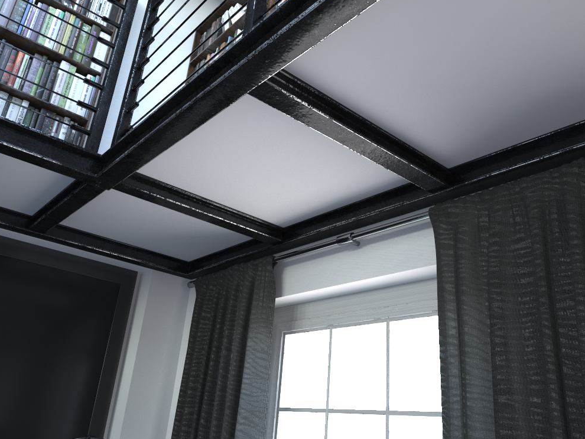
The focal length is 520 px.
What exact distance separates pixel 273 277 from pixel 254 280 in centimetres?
12

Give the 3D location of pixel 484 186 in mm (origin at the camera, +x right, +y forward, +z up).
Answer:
(630, 1715, 109)

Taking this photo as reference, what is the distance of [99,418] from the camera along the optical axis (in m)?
2.72

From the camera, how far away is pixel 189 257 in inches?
117

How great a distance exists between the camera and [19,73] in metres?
2.49

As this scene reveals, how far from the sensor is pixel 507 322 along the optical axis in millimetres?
1428

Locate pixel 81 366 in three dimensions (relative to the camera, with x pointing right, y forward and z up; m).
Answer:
(-1.09, 2.73, -0.75)

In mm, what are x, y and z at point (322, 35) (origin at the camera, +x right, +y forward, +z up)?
(65, 1122, 399)

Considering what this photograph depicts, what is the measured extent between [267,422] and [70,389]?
1.04 meters

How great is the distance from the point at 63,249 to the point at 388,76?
208cm

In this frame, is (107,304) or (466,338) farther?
(107,304)

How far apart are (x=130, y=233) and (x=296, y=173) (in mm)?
1161

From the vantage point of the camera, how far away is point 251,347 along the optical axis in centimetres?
228

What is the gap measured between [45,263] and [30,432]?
31.7 inches

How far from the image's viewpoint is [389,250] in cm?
199

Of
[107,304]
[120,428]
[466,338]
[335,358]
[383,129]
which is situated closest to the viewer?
[466,338]

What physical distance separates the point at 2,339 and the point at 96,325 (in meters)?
0.45

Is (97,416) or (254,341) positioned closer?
(254,341)

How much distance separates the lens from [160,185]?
2.07 metres

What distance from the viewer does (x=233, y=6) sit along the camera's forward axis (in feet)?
11.0

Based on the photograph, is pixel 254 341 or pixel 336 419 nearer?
pixel 336 419

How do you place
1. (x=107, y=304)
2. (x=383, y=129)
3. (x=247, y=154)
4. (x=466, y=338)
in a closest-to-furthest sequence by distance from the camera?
(x=466, y=338)
(x=383, y=129)
(x=247, y=154)
(x=107, y=304)

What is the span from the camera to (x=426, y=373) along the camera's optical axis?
6.15 ft
